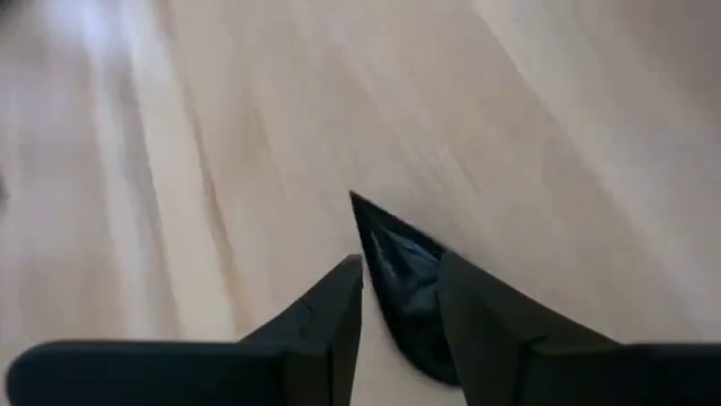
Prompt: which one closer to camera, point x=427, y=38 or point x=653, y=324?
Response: That's point x=653, y=324.

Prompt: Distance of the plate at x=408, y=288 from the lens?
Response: Looks like 16.2 centimetres.

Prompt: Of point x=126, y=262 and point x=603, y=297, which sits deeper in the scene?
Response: I think point x=126, y=262.

